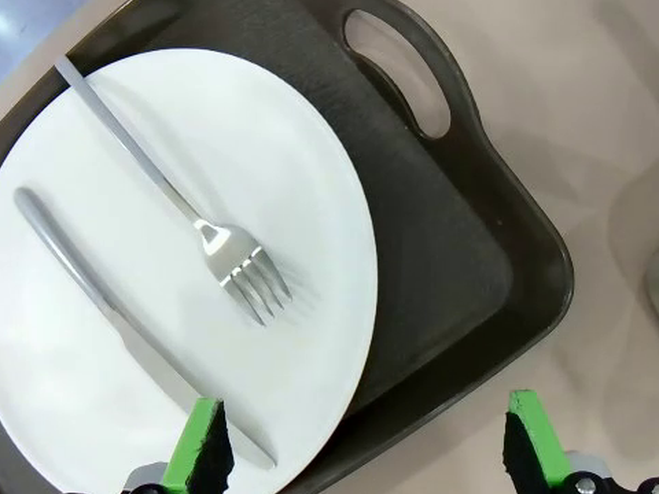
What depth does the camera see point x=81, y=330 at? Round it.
That's 25 cm.
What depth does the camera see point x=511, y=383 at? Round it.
That's 22 cm.
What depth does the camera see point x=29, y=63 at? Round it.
That's 31 cm.
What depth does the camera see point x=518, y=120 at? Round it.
That's 24 cm.
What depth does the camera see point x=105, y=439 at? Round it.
That's 24 cm.
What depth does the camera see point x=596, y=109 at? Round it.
That's 23 cm.
